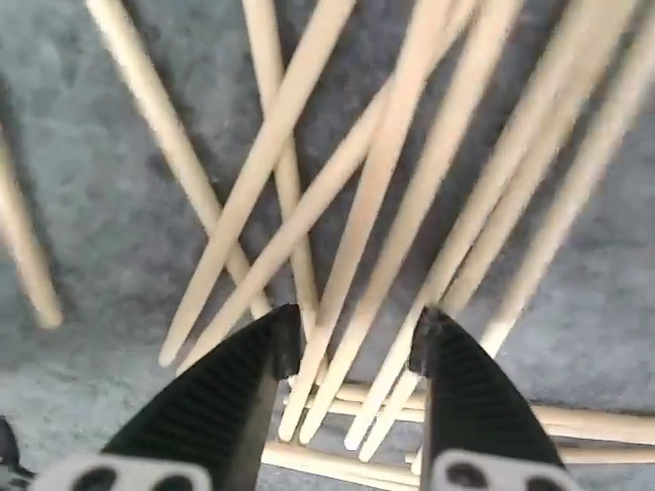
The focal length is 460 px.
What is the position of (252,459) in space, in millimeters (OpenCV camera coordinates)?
(-17, 42, 92)

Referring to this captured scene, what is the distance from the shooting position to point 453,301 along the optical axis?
4.90 inches

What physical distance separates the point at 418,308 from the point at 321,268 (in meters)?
0.030

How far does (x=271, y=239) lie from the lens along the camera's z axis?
117 mm

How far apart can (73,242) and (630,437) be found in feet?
0.626

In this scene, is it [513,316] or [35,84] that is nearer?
[35,84]

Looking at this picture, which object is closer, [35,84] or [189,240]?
[35,84]

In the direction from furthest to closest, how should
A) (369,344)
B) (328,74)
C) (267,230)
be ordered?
(369,344) → (267,230) → (328,74)

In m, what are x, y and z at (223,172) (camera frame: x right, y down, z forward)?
(-0.027, -0.017, 0.109)

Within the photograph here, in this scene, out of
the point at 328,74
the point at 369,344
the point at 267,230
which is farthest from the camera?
the point at 369,344

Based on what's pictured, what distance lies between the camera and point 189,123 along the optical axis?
0.101 metres

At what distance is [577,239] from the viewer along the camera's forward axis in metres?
0.118

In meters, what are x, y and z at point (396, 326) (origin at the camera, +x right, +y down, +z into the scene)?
(0.018, 0.024, 0.138)

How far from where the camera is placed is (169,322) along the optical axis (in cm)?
14.0

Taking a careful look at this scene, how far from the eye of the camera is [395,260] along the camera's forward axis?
0.117 meters

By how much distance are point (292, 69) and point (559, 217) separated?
0.072m

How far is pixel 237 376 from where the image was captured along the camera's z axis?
0.098 meters

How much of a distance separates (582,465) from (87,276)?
0.636 ft

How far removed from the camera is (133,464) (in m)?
0.072

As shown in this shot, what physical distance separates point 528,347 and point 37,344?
0.155 meters

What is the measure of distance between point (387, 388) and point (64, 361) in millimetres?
107

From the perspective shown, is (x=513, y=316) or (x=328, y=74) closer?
(x=328, y=74)

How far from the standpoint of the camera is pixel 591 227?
11.5 cm
